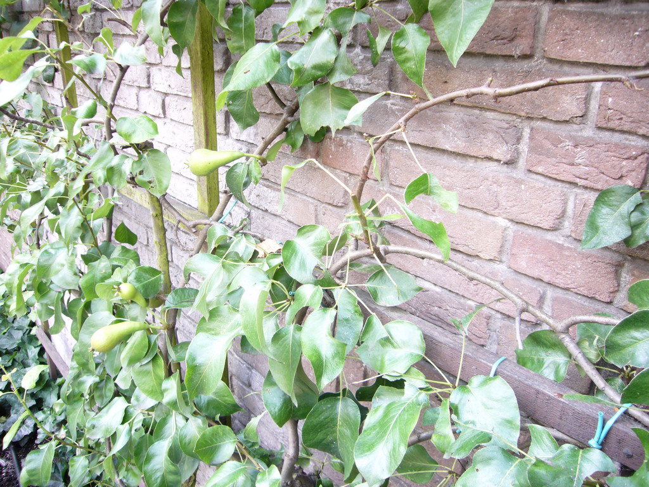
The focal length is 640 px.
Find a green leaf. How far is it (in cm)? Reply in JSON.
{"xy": [333, 428], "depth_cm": 63.1}
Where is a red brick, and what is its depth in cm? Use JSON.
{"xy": [502, 78], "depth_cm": 61.4}
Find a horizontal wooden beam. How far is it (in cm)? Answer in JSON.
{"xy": [537, 395], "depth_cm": 60.0}
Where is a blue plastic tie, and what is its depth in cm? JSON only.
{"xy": [606, 427], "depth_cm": 55.1}
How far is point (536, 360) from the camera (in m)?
0.59
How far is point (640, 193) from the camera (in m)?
0.55
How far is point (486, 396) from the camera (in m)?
0.54
